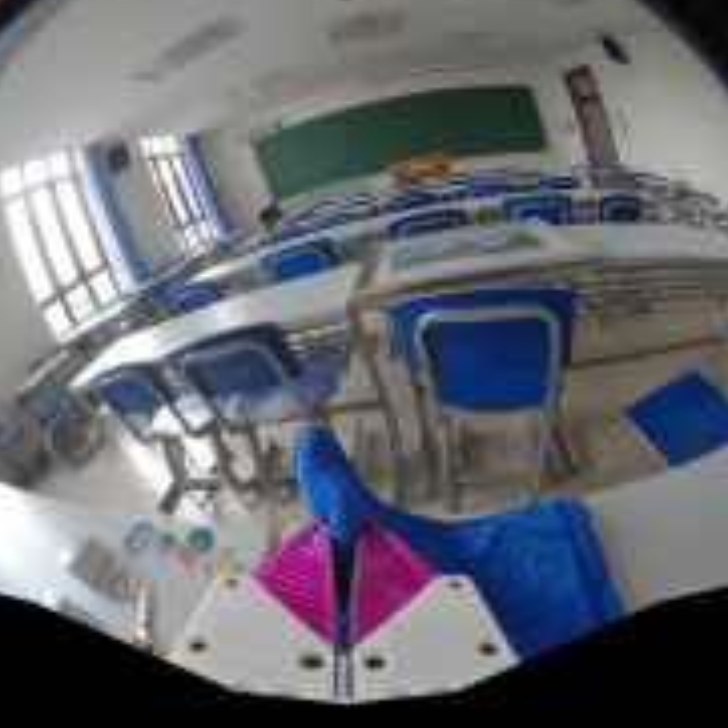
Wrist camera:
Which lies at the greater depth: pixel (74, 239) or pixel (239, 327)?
pixel (74, 239)
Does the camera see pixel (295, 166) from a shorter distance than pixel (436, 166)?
no
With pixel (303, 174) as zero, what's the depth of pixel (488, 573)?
-572 cm
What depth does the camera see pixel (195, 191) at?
570 cm
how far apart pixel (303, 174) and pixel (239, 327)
626 cm
